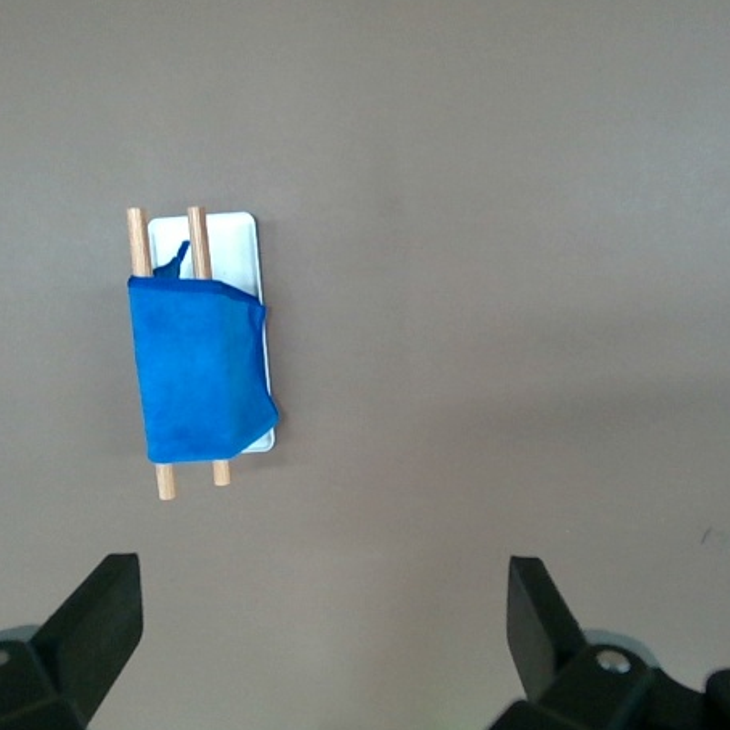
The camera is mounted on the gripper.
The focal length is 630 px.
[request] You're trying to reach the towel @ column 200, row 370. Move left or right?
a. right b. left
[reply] b
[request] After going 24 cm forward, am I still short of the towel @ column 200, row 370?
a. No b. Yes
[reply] b
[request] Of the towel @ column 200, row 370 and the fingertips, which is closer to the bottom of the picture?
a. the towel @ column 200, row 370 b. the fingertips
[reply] b
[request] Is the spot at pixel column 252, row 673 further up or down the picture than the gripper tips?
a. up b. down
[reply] b
